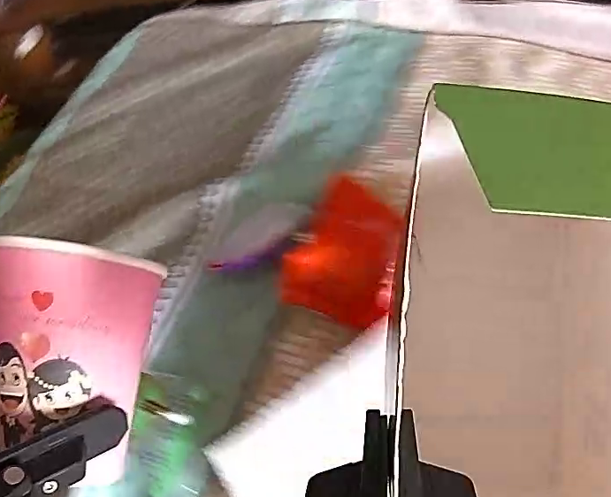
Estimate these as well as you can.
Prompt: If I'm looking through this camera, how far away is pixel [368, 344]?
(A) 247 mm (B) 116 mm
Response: A

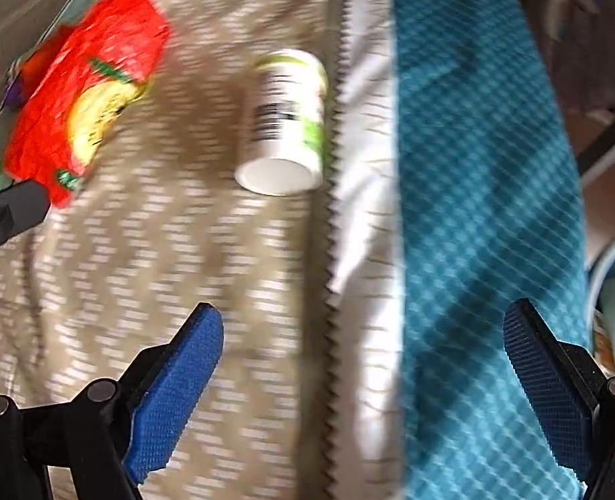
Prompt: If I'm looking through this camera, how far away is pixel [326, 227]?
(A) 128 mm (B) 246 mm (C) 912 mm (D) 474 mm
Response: B

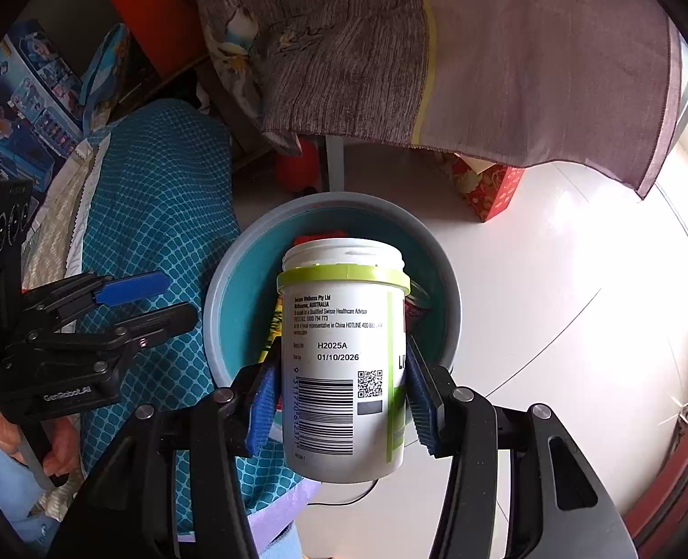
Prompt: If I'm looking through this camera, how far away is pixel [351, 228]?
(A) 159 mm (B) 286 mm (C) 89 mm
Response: B

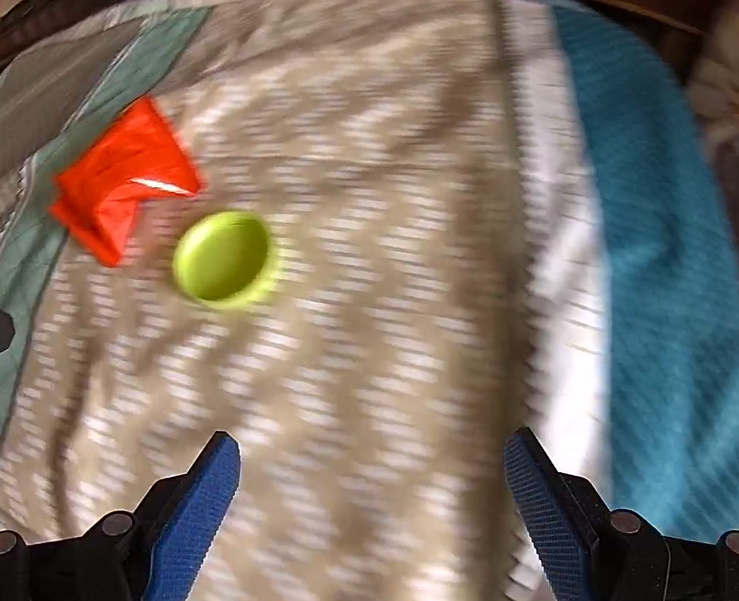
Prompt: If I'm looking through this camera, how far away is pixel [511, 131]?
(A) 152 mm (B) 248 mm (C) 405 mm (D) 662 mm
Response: B

